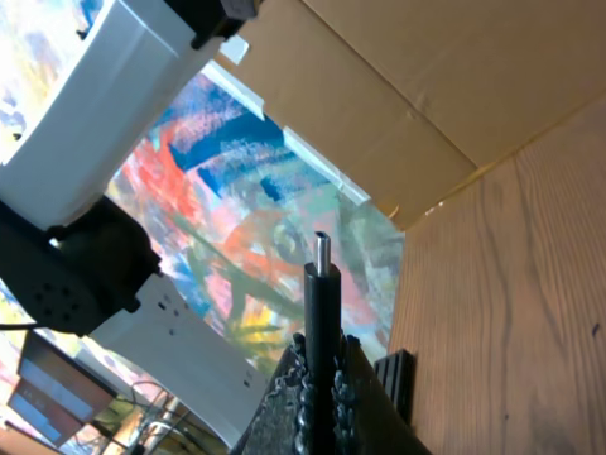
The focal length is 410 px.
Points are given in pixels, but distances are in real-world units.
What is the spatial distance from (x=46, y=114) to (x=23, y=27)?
84.8 centimetres

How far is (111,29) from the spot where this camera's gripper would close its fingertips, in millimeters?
213

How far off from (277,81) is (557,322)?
60.8 centimetres

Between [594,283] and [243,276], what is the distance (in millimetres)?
862

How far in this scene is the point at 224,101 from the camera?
0.849m

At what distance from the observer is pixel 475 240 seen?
0.638m

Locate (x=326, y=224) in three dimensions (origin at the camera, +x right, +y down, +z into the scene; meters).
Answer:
(0.055, -0.007, 0.954)

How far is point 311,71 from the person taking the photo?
0.747m

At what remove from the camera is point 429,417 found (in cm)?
47.6

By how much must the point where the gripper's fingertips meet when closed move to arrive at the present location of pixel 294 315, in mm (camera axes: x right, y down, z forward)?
(-24, 212, 1062)

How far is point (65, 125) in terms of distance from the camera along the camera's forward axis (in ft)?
0.824

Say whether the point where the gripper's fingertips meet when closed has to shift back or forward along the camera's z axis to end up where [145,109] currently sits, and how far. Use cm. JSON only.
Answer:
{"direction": "forward", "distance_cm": 15.3}

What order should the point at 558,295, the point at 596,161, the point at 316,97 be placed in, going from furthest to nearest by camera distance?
the point at 316,97
the point at 596,161
the point at 558,295

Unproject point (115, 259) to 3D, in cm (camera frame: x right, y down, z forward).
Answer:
(-14.6, 2.5, 32.2)

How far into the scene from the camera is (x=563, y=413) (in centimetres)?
35.3

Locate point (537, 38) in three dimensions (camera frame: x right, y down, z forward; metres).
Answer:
(0.357, -0.287, 0.610)

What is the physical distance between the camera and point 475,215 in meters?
0.686

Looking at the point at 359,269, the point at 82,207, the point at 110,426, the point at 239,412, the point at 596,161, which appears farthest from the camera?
the point at 110,426

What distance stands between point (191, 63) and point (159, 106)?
36 mm

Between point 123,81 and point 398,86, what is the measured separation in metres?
0.577

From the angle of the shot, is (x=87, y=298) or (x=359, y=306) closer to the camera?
(x=87, y=298)

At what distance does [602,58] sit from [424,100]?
264 millimetres

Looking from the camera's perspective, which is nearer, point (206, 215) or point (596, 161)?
point (596, 161)

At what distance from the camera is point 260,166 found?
0.915 meters

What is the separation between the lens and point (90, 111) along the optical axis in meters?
0.245

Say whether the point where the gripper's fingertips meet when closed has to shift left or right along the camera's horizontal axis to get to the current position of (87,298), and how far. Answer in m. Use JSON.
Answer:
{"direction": "left", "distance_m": 0.158}
